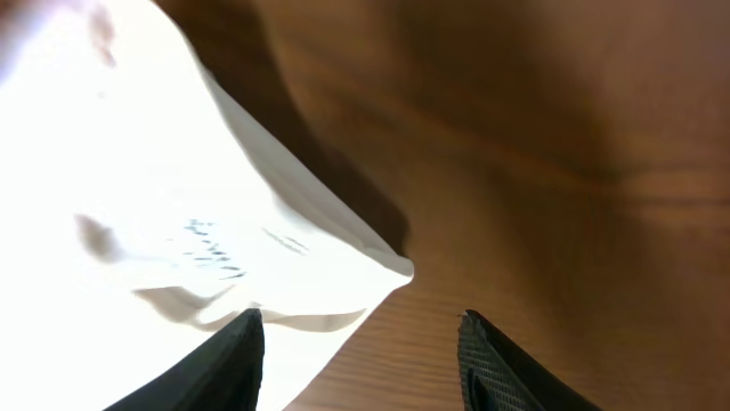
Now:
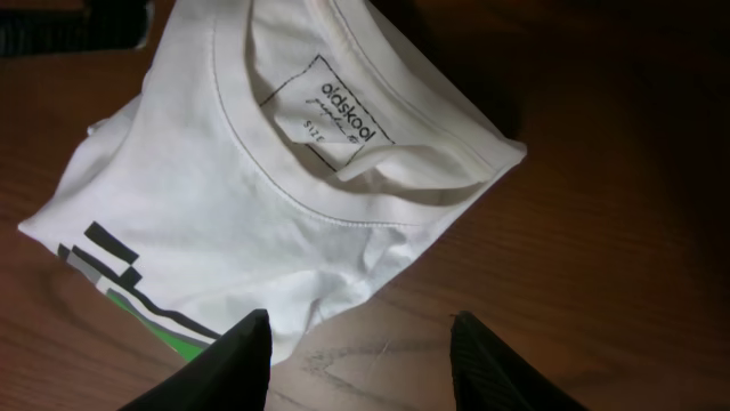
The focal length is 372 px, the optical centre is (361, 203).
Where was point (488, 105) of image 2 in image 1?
[377, 218]
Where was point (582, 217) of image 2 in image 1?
hidden
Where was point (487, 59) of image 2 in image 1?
[374, 174]
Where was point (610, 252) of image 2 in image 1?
hidden
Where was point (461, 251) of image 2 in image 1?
[355, 369]
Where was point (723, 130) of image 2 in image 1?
[572, 238]
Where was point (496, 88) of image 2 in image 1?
[384, 202]
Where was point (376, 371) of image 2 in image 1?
out of view
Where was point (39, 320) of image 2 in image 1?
out of view
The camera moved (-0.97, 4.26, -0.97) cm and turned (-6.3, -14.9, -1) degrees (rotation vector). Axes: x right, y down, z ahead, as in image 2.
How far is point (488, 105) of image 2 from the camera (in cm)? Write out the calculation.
Match in image 1: (377, 218)
Lens distortion: small
Corrected for the turn = (377, 218) rotated by (6.3, 14.9, 1) degrees = (478, 178)
Disparity in y = 178 - 105 = 73 px
Pixels from centre = 178 - 203 = -25 px
Depth = (focal length × move down - pixels from centre × move ahead) / disparity = (372 × 4.26 - (-25) × (-0.97)) / 73 = (1584.72 - 24.25) / 73 = 1560.47 / 73 = 21.4 cm
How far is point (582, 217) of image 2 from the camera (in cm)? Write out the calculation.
Match in image 1: hidden, so can't triangulate
Depth ≈ 21.7 cm
